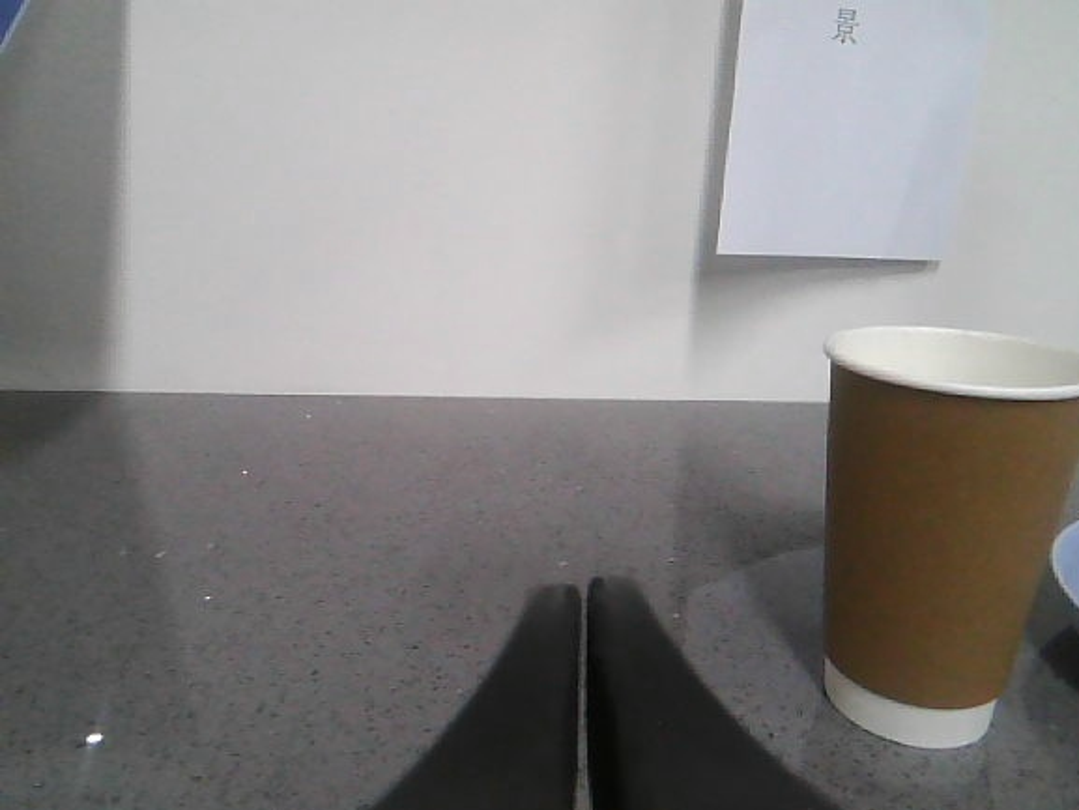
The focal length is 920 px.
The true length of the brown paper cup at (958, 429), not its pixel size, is 14.9 centimeters.
